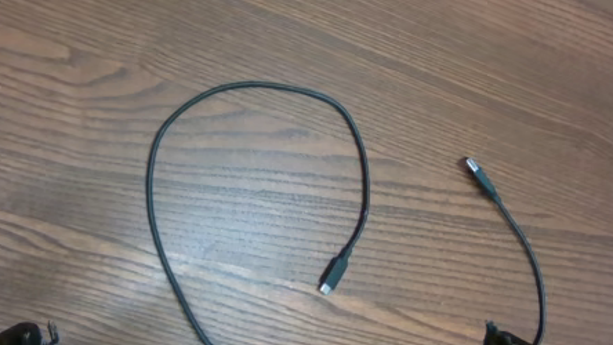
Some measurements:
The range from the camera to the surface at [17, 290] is 10.4 inches.
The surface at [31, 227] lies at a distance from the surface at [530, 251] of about 16.3 inches.
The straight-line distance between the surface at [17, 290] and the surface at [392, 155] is 11.8 inches.
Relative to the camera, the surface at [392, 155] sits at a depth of 15.5 inches.
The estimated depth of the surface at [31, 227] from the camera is 10.9 inches.
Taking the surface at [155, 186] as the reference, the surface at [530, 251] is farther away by 4.5 inches.
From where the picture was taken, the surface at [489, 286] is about 15.8 inches away.
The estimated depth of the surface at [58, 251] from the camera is 11.0 inches.
